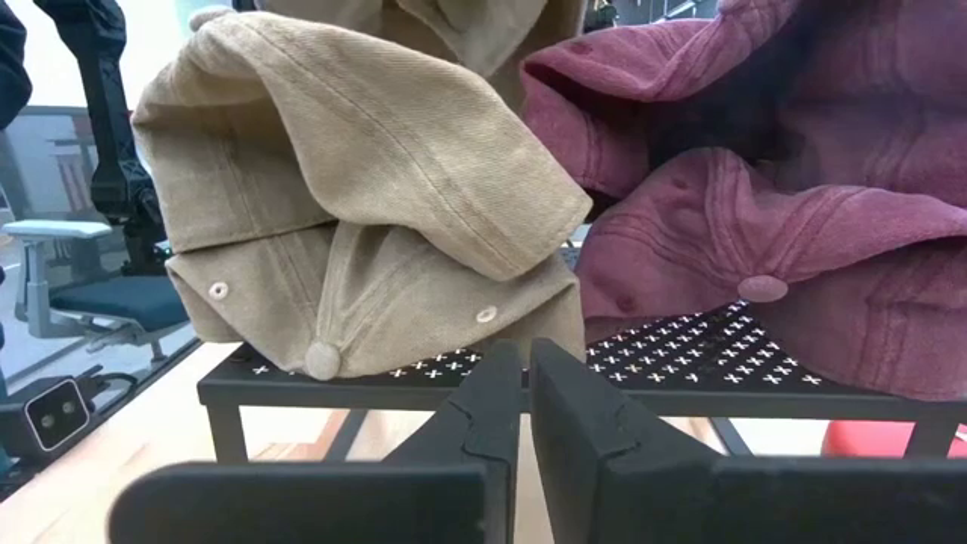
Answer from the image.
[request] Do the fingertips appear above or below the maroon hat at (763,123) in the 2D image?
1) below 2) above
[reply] 1
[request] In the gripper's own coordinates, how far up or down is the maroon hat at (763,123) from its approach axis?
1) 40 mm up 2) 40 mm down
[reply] 1
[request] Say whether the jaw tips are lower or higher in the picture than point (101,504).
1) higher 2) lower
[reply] 1
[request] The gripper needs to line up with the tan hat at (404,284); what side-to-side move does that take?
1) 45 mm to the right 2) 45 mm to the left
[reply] 2
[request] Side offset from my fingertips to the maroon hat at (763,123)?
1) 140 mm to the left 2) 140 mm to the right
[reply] 2
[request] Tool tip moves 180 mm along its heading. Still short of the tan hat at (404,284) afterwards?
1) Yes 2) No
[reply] 2
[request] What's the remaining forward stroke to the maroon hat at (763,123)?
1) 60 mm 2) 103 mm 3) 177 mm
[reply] 3
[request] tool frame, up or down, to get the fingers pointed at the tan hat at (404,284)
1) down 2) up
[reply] 1
